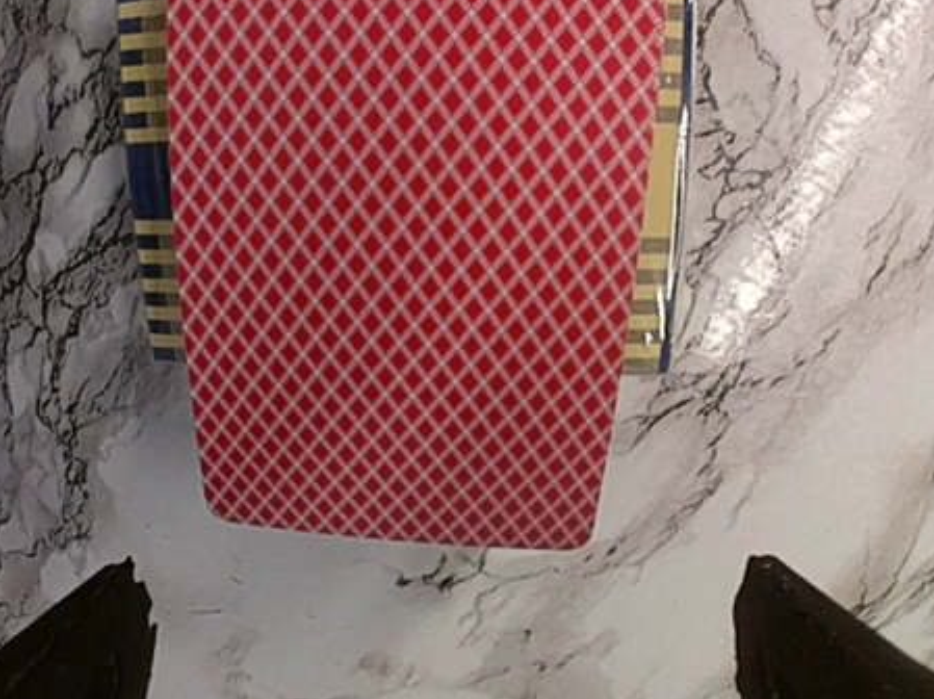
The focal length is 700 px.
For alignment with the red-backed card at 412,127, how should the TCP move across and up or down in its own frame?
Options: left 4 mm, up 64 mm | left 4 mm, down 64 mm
left 4 mm, up 64 mm
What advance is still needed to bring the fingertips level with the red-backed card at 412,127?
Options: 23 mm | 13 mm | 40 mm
23 mm
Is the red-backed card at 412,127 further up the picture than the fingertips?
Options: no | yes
yes
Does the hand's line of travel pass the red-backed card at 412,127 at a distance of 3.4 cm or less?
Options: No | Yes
No
